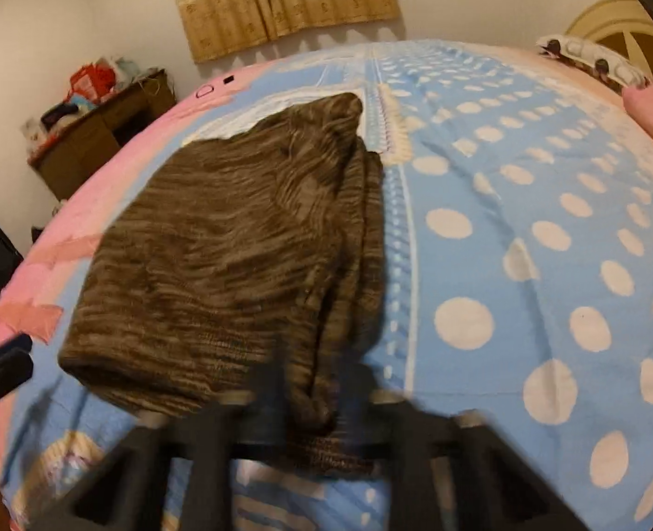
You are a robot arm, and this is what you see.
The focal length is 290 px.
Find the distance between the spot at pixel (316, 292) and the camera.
123 millimeters.
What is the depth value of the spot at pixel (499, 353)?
106 millimeters.
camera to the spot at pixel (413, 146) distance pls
233 millimeters.
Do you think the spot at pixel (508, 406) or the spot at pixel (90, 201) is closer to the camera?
The spot at pixel (508, 406).
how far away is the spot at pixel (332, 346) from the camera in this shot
111 millimeters.
